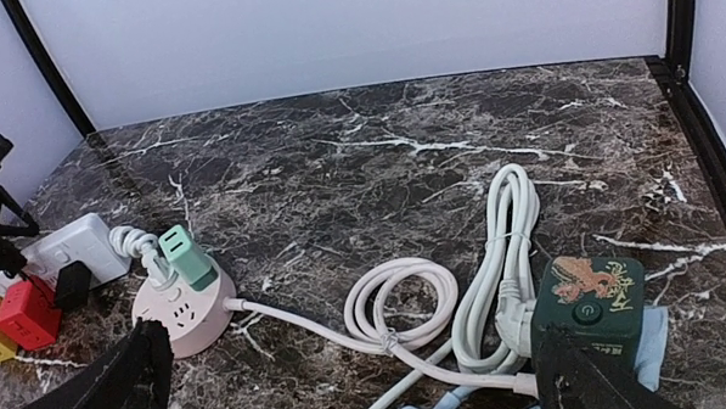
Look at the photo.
(1) For a vector drawn from the white power strip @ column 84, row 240 to the green plug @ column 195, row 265 in image coordinates, does its horizontal component point left or right?
Solution: right
(2) Suppose a straight sweep across the picture passes the green plug and then the white power strip. Does it end on the left or right side?
Solution: left
